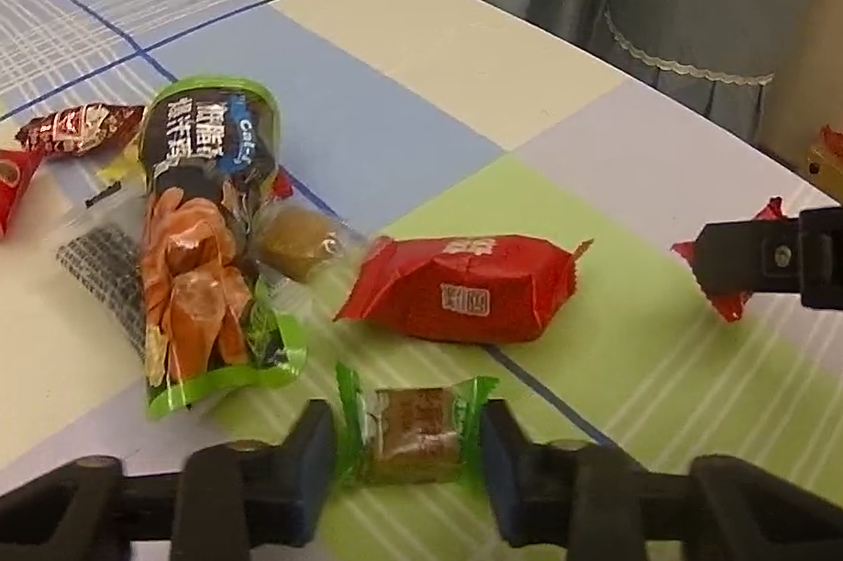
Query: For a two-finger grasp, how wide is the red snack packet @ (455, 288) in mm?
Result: 29 millimeters
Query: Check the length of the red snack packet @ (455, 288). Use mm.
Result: 62 millimeters
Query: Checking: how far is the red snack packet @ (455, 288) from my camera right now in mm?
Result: 182 millimeters
